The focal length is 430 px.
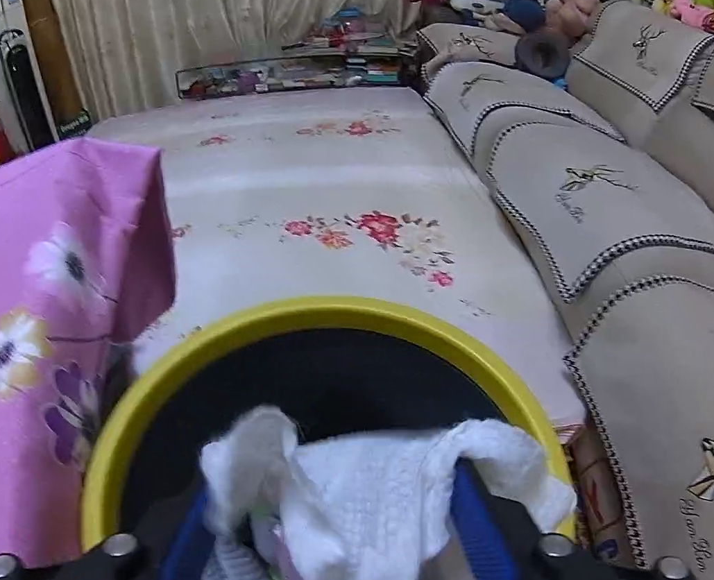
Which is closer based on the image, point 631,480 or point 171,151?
point 631,480

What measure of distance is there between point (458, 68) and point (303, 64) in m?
0.989

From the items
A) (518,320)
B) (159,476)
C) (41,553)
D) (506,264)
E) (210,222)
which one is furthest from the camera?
(210,222)

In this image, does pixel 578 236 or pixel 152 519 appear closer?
pixel 152 519

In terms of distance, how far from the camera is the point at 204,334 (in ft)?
0.736

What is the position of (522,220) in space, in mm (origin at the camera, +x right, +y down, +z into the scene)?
(405, -179, 987)

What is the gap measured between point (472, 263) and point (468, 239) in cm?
10.5

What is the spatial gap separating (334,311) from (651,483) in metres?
0.569

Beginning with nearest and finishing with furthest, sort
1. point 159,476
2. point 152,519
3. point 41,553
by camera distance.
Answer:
1. point 152,519
2. point 41,553
3. point 159,476

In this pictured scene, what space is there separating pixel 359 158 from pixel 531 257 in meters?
0.690

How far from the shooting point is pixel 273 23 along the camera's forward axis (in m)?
2.199

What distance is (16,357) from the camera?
0.523 feet

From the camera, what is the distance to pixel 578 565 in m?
0.061

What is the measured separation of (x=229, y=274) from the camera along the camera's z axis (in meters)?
0.975

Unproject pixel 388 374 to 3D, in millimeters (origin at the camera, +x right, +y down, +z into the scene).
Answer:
(19, 50, 253)

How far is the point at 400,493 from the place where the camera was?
0.113 metres

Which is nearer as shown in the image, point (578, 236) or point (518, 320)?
point (578, 236)

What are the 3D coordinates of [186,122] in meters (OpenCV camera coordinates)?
(-0.792, -0.827, 1.816)

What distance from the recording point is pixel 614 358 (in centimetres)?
61.3

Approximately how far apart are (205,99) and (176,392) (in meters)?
2.279

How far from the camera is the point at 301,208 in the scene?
1186mm

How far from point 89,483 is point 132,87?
2789 millimetres

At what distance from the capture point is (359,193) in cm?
124.7
